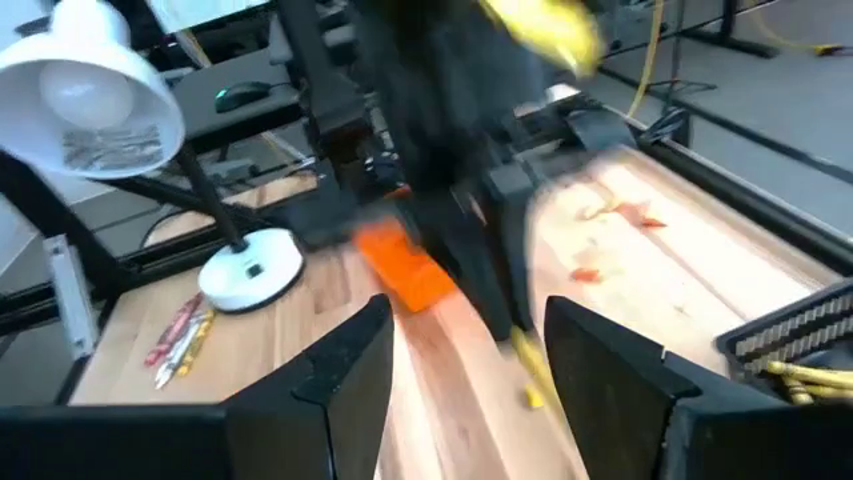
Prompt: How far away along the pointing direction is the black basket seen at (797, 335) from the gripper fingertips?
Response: Approximately 6.4 inches.

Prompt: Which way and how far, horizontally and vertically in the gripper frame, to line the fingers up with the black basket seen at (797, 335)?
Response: It's 9.6 inches to the right and 4.4 inches down.

